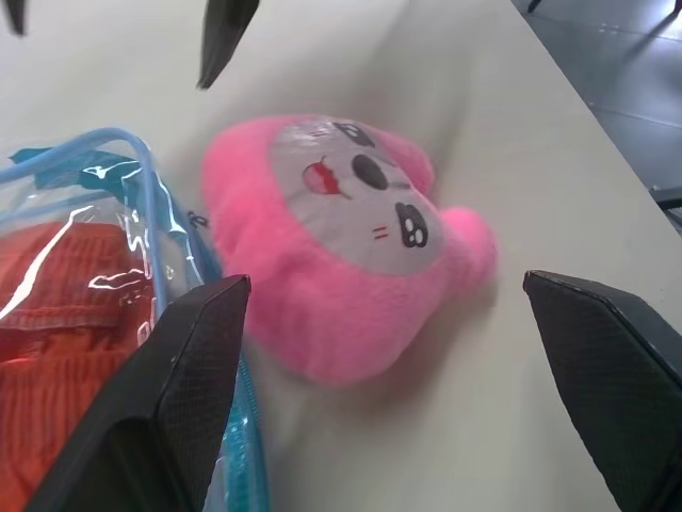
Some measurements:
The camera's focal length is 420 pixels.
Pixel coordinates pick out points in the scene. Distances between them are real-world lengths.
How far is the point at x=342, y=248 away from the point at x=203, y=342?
5.6 centimeters.
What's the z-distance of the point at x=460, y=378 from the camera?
15.5 centimeters.
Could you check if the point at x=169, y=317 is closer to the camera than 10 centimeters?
Yes.
